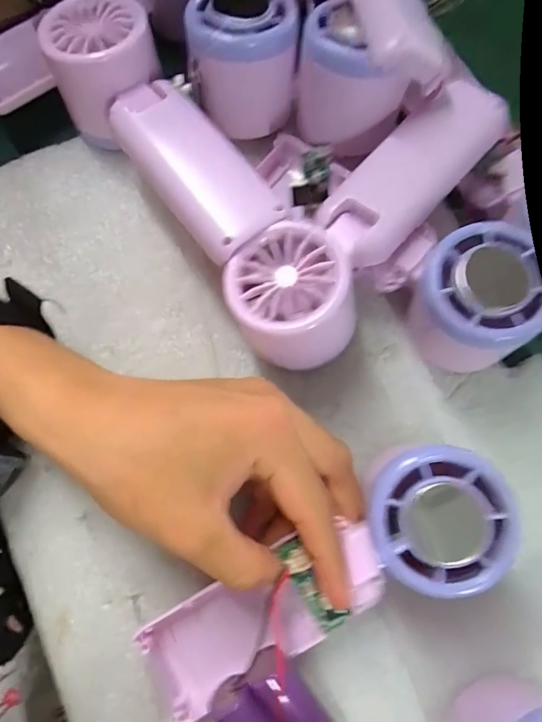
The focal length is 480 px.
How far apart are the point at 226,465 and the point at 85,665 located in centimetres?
12.5

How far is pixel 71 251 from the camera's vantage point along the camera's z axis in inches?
10.56

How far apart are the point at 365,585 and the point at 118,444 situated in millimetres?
119

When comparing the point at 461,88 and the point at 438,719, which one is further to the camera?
the point at 461,88

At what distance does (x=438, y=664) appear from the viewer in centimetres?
22.1

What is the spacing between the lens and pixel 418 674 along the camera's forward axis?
221 millimetres

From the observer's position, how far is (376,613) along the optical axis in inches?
8.99

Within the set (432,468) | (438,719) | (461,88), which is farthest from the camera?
(461,88)

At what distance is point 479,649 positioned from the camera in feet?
0.721

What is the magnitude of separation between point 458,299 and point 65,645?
233mm

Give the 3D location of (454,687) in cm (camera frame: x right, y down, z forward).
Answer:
(8.2, 14.7, 21.7)

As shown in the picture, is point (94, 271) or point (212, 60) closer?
point (212, 60)

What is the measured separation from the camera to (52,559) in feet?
0.746

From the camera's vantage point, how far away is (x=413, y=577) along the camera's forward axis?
0.606 ft

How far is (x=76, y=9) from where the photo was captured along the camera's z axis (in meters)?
0.246

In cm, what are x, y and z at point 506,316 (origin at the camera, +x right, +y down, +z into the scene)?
(9.8, -1.9, 20.1)

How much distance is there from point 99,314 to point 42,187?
0.271ft

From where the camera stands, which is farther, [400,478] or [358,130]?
[358,130]

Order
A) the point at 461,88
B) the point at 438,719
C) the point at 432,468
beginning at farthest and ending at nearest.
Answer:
the point at 461,88 → the point at 438,719 → the point at 432,468

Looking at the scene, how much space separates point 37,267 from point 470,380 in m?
0.241

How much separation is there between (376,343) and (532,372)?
8.2 centimetres

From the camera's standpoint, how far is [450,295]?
0.683 feet

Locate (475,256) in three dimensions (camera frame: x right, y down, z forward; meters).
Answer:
(0.088, -0.045, 0.207)
